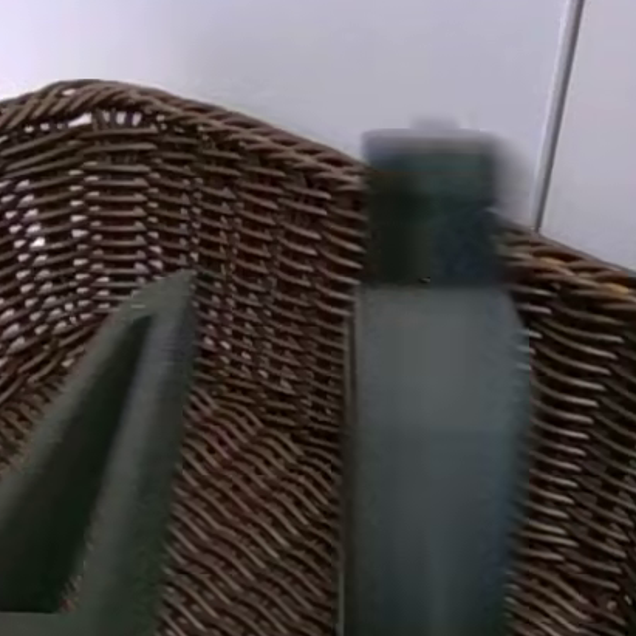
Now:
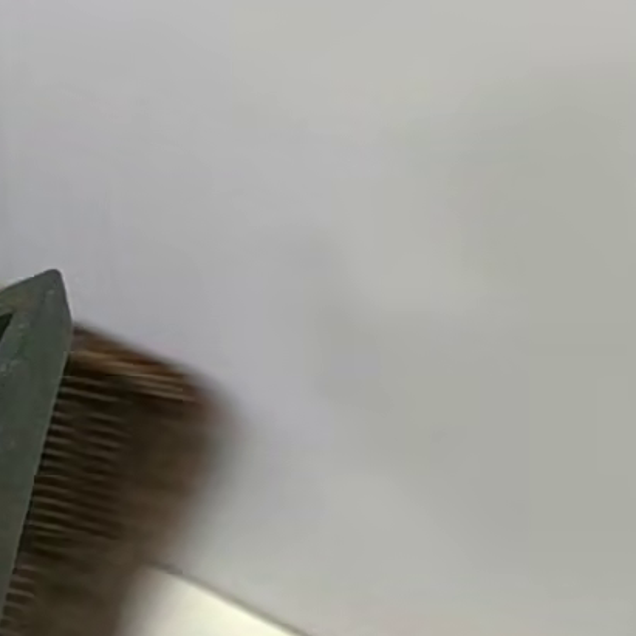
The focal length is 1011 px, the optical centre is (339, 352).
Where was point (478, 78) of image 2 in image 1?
out of view
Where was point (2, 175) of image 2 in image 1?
[598, 87]
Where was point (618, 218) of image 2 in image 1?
out of view
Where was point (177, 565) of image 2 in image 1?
out of view
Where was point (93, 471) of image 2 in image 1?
out of view
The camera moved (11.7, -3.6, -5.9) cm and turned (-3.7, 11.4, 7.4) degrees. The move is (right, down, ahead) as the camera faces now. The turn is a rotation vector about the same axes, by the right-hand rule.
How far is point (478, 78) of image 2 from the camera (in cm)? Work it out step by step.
Same point in image 1: out of view, so can't triangulate
Estimated depth ≈ 23.9 cm
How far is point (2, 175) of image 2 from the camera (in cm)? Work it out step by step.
Same point in image 1: (598, 87)
Lens distortion: small
Corrected for the turn = (598, 87) rotated by (3.7, -11.4, -7.4) degrees = (355, 6)
Disparity in x = 355 − 2 = 353 px
Pixels from centre = 355 − 339 = 16 px
Depth = (focal length × move right − pixels from centre × move ahead) / disparity = (1011 × 11.7 − 16 × (-5.9)) / 353 = (11828.7 − (-94.4)) / 353 = 11923.1 / 353 = 33.8 cm
